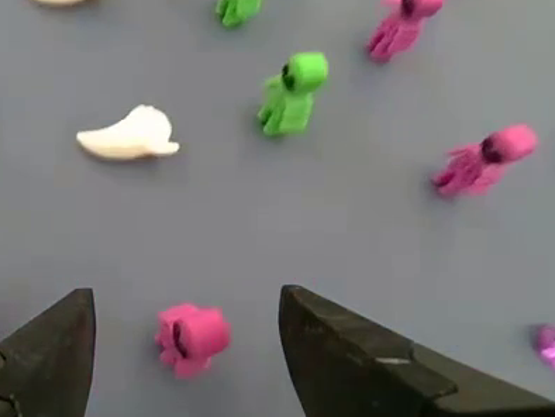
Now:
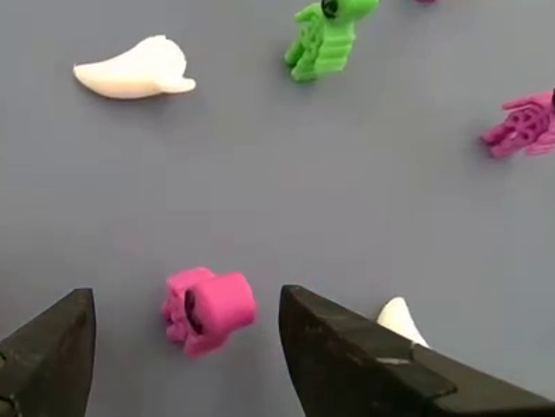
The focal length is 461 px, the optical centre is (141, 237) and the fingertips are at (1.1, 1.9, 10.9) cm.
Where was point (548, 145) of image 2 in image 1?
[483, 187]
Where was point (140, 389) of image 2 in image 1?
[137, 407]
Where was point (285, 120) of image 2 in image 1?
[259, 171]
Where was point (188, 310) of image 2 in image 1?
[175, 339]
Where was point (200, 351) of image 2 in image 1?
[187, 373]
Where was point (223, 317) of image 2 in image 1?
[205, 344]
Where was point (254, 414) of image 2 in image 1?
out of view
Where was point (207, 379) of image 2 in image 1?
[194, 398]
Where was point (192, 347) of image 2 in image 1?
[180, 370]
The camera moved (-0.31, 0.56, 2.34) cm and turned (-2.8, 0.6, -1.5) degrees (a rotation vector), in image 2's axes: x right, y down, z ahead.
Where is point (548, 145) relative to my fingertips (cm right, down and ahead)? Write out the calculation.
Same point in image 1: (483, 187)
Lens distortion: small
Corrected for the turn = (483, 187) rotated by (2.8, -0.6, 1.5) degrees = (479, 173)
Disparity in x = 479 - 548 = -69 px
Pixels from centre = 479 - 141 = 338 px
Depth = (focal length × move right - pixels from centre × move ahead) / disparity = (461 × (-0.31) - 338 × 2.34) / (-69) = (-142.91 - 790.92) / (-69) = -933.83 / (-69) = 13.5 cm
Right of the camera ≈ 12.1 cm
Down from the camera ≈ -2.7 cm
Offset = (right, down, depth) - fingertips = (12.1, -2.7, 13.5) - (1.1, 1.9, 10.9) = (11.0, -4.6, 2.6) cm
Between the fingers? no
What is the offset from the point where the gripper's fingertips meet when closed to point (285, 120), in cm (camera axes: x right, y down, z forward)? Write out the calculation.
Same point in image 1: (259, 171)
Lens distortion: small
Corrected for the turn = (259, 171) rotated by (2.8, -0.6, 1.5) degrees = (257, 151)
Disparity in y = 151 - 120 = 31 px
Pixels from centre = 151 - 237 = -86 px
Depth = (focal length × move down - pixels from centre × move ahead) / disparity = (461 × 0.56 - (-86) × 2.34) / 31 = (258.16 - (-201.24)) / 31 = 459.4 / 31 = 14.8 cm
Right of the camera = (x - centre x) × depth / focal length = (285 - 141) × 14.8 / 461 = 4.6 cm
Down from the camera = (y - centre y) × depth / focal length = (120 - 237) × 14.8 / 461 = -3.8 cm
Offset = (right, down, depth) - fingertips = (4.6, -3.8, 14.8) - (1.1, 1.9, 10.9) = (3.5, -5.7, 3.9) cm
Between the fingers? no
